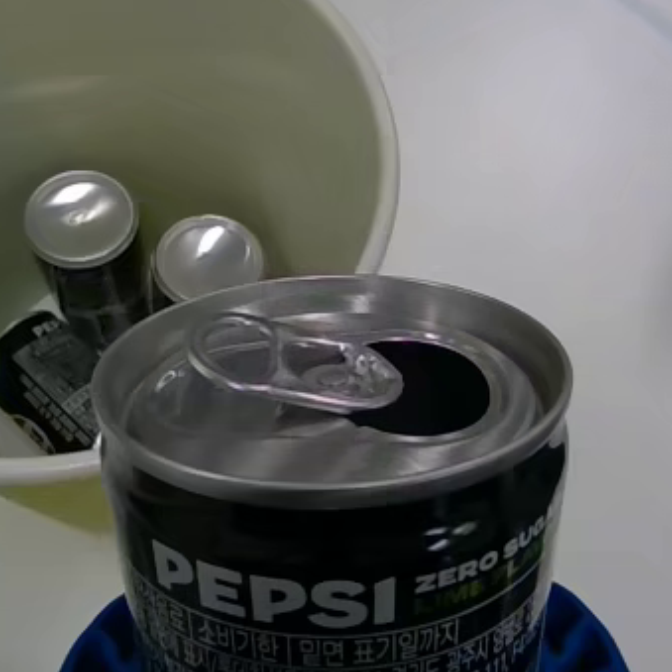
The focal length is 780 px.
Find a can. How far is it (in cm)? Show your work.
Pixel: (86, 238)
Edge pixels: (46, 276), (137, 237)
Size in the image = sqrt((137 - 46)^2 + (276 - 237)^2) = 99 px
True size: about 4.1 cm
Distance = focal length * true size / size in the image = 780 * 4.1 / 99 = 32.3 cm
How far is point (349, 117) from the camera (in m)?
0.27
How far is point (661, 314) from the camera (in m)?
0.51
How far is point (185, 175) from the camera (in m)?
0.37
